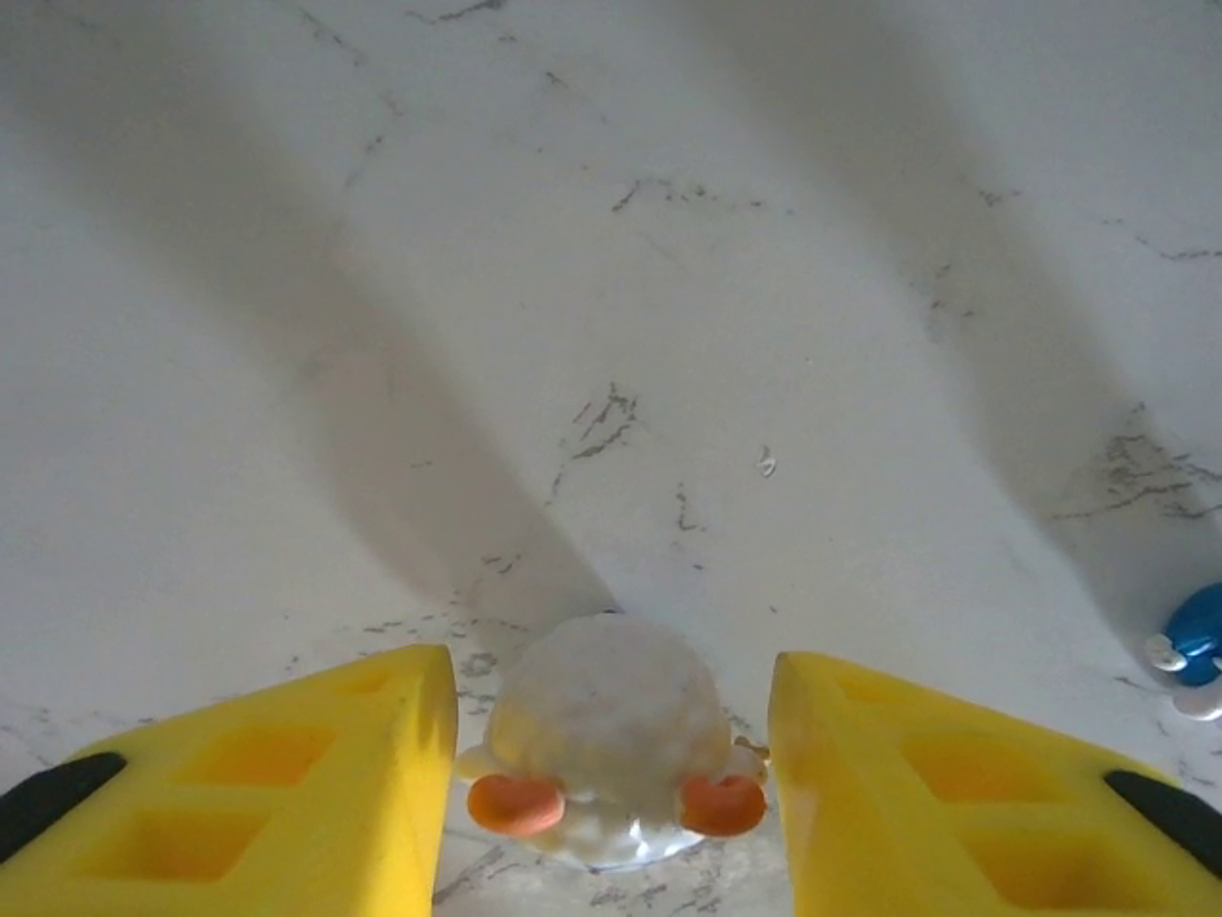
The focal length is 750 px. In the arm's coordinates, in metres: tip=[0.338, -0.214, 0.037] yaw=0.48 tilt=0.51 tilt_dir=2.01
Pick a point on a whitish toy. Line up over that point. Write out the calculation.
Whitish toy: at (608, 717)
Where the gripper would land: (616, 688)
Offset right in the picture ≈ 0.000 m
Offset up in the picture ≈ 0.001 m
Picture right, in the arm's axes = (cos(yaw), sin(yaw)) = (cos(0.48), sin(0.48)) = (0.887, 0.462)
Picture up, in the arm's axes = (-sin(yaw), cos(yaw)) = (-0.462, 0.887)
Move = offset right × picture right + offset up × picture up = 0.000 × (0.887, 0.462) + 0.001 × (-0.462, 0.887) = (0.000, 0.001) m
New position = tip + move = (0.338, -0.214) + (0.000, 0.001) = (0.338, -0.213) m
Length of the move = √(0.000² + 0.001²) = 0.001 m
Lined up to begin with (within 0.02 m)? 0.001 < 0.02, so yes
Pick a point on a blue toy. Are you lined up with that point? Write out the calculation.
Blue toy: at (1198, 640)
Where the gripper would land: (616, 688)
Offset right in the picture ≈ 0.088 m
Offset up in the picture ≈ 0.003 m
Picture right, in the arm's axes = (cos(yaw), sin(yaw)) = (cos(0.48), sin(0.48)) = (0.887, 0.462)
Picture up, in the arm's axes = (-sin(yaw), cos(yaw)) = (-0.462, 0.887)
Move = offset right × picture right + offset up × picture up = 0.088 × (0.887, 0.462) + 0.003 × (-0.462, 0.887) = (0.077, 0.043) m
New position = tip + move = (0.338, -0.214) + (0.077, 0.043) = (0.415, -0.171) m
Length of the move = √(0.077² + 0.043²) = 0.088 m
Lined up (within 0.02 m)? 0.088 ≥ 0.02, so no
